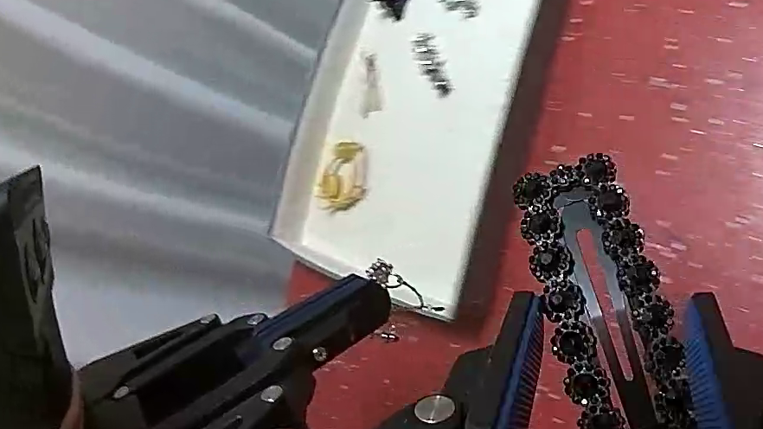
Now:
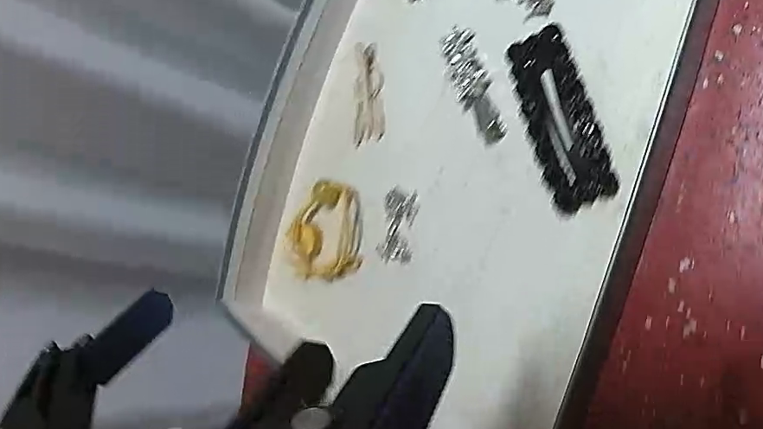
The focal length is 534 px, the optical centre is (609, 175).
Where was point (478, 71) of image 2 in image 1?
[436, 57]
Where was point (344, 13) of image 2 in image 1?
[353, 37]
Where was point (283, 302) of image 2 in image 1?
[316, 231]
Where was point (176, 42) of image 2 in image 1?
[229, 75]
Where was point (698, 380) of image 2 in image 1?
hidden
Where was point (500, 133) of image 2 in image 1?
[449, 91]
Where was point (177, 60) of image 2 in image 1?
[231, 88]
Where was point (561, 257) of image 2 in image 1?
[484, 158]
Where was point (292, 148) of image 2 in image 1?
[321, 129]
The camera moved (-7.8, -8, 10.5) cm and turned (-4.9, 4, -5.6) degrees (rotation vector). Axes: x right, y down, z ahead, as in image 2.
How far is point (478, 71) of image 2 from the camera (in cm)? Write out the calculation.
Same point in image 1: (436, 57)
Lens distortion: too large to triangulate
Depth: about 23.8 cm
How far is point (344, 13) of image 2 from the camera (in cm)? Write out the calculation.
Same point in image 1: (353, 37)
Lens distortion: too large to triangulate
Depth: about 27.1 cm
